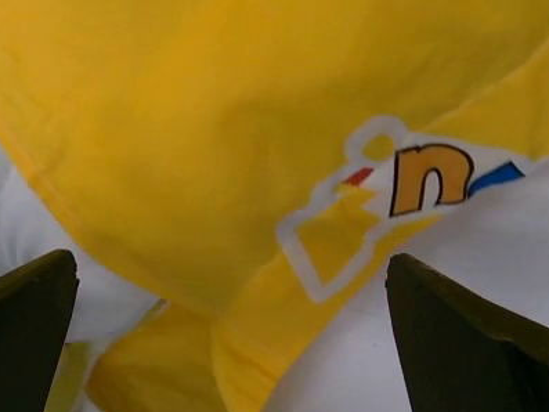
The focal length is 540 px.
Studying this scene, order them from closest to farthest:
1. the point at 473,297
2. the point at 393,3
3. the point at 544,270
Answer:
the point at 473,297
the point at 393,3
the point at 544,270

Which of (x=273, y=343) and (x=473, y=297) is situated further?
(x=273, y=343)

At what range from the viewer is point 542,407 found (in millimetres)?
72

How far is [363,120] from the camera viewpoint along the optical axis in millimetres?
199

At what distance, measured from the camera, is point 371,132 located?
0.202 metres

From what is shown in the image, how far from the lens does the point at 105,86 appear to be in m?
0.212

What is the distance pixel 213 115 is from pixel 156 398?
21.7cm

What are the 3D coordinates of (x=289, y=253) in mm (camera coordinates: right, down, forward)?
(6, 20, 232)

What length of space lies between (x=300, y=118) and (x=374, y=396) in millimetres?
170

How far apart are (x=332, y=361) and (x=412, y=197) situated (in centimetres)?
12.3

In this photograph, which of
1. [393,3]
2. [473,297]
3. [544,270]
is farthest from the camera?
[544,270]

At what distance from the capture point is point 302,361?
305 mm

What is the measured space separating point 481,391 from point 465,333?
10 mm

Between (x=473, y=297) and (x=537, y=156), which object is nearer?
(x=473, y=297)

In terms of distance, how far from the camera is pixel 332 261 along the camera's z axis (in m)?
0.236

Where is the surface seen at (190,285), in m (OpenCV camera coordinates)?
(-0.037, 0.035, 0.238)

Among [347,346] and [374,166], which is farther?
[347,346]

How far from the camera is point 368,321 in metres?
0.287

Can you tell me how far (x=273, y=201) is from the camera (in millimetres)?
216

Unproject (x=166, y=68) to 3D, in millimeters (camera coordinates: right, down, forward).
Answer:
(-41, -52, 204)

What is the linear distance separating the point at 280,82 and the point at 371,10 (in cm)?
3.9

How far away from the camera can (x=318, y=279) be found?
23.9 cm

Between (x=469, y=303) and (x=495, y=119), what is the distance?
0.113 m
